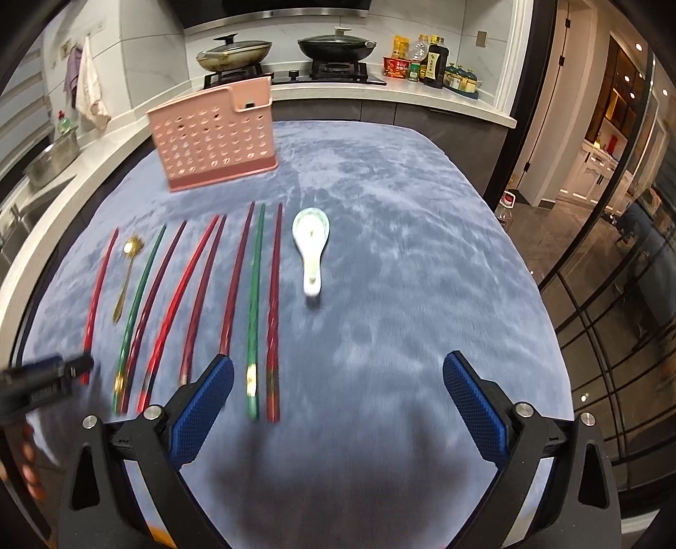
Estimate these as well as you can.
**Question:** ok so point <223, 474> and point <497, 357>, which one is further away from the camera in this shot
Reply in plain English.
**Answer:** From the camera's viewpoint, the farther of point <223, 474> and point <497, 357> is point <497, 357>.

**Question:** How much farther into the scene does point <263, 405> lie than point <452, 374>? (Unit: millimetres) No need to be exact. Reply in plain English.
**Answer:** The front-to-back separation from point <452, 374> back to point <263, 405> is 67 mm.

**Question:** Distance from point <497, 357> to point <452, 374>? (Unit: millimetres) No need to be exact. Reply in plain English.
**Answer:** The distance separating point <452, 374> and point <497, 357> is roughly 126 mm.

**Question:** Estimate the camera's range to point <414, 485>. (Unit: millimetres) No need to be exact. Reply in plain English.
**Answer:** The distance from the camera to point <414, 485> is 133 mm.

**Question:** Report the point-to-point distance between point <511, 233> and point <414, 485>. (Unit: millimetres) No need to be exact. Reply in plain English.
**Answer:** The vector from point <511, 233> to point <414, 485> has a length of 1884 mm.

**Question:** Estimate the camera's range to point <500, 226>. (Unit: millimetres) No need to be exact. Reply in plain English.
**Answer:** The camera depth at point <500, 226> is 298 mm.

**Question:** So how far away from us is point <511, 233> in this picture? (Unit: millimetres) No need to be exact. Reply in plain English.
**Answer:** The image puts point <511, 233> at a depth of 1534 mm.

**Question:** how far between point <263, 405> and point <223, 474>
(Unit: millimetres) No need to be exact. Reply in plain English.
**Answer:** Point <263, 405> and point <223, 474> sit about 64 mm from each other.

